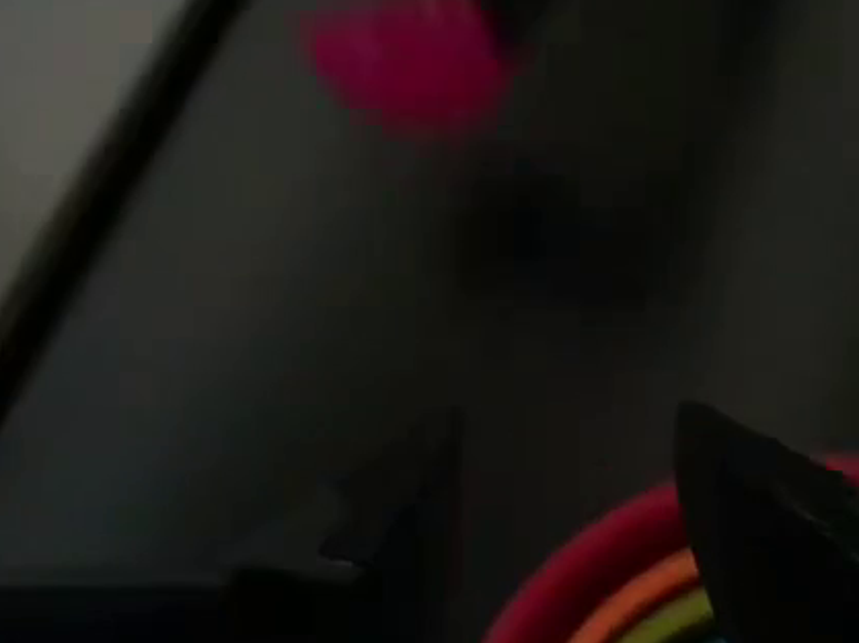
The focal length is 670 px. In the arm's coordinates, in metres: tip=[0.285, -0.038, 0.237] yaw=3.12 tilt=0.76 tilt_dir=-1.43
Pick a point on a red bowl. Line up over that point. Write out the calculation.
Red bowl: at (633, 537)
Going straight down, the gripper lands at: (608, 528)
Offset right in the image ≈ 0.009 m
Offset up in the image ≈ -0.003 m
Image right, in the arm's axes = (cos(yaw), sin(yaw)) = (cos(3.12), sin(3.12)) = (-1.000, 0.022)
Image up, in the arm's axes = (-sin(yaw), cos(yaw)) = (-0.022, -1.000)
Move = offset right × image right + offset up × image up = 0.009 × (-1.000, 0.022) + (-0.003) × (-0.022, -1.000) = (-0.009, 0.003) m
Target = tip + move = (0.285, -0.038) + (-0.009, 0.003) = (0.276, -0.035) m
Distance to move = √((-0.009)² + 0.003²) = 0.009 m
Lined up before the move (within 0.02 m)? 0.009 < 0.02, so yes
